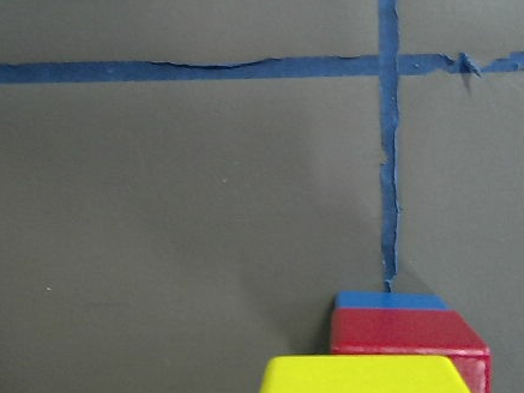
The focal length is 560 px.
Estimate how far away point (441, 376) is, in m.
0.151
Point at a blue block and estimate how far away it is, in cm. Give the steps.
Pixel: (371, 300)
Endpoints: (337, 299), (444, 302)
Size in pixels = √((444 - 337)² + (302 - 299)²) = 107 px
Actual size ≈ 4.9 cm
Depth = focal length × actual size / size in pixels = 560 × 4.9 / 107 = 25.6 cm
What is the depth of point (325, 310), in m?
0.277
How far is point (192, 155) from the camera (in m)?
0.275
